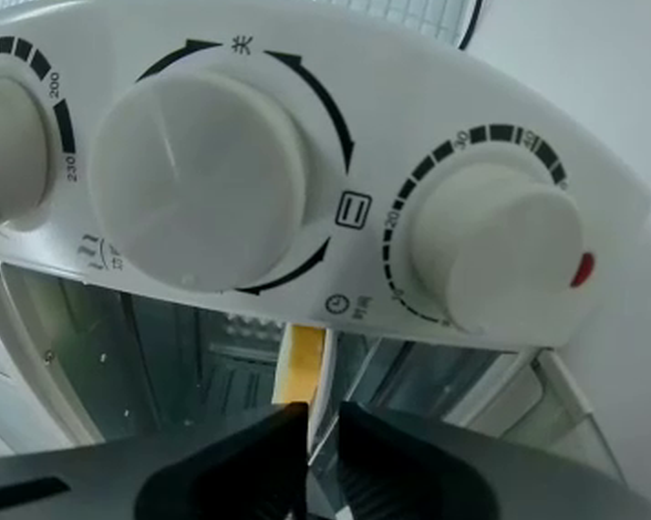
- Work out how much farther the spot at pixel <104, 426> lies from the camera than the spot at pixel <465, 336> does.
Options: 0.7 cm | 3.0 cm | 1.4 cm | 6.2 cm
- 6.2 cm
- The spot at pixel <436, 245> is how far from the camera?
Options: 3.1 cm | 1.8 cm | 5.4 cm | 1.1 cm
- 5.4 cm
- the spot at pixel <106, 405> or the spot at pixel <137, 351> nearer to camera
Options: the spot at pixel <137, 351> | the spot at pixel <106, 405>
- the spot at pixel <106, 405>
